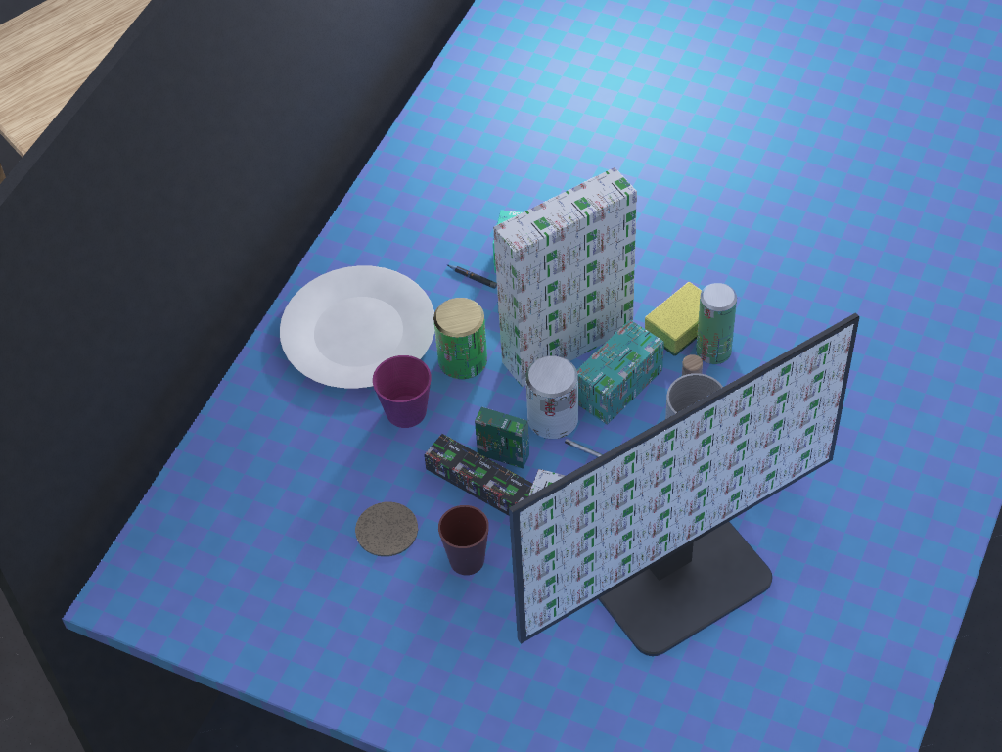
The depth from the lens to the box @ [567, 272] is 254 centimetres.
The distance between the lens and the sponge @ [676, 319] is 269 centimetres.
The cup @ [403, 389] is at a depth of 266 centimetres.
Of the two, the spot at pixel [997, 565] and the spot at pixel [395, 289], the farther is the spot at pixel [997, 565].
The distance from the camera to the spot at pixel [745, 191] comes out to 290 centimetres.
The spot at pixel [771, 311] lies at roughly 275 centimetres from the camera.
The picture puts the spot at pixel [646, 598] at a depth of 244 centimetres.
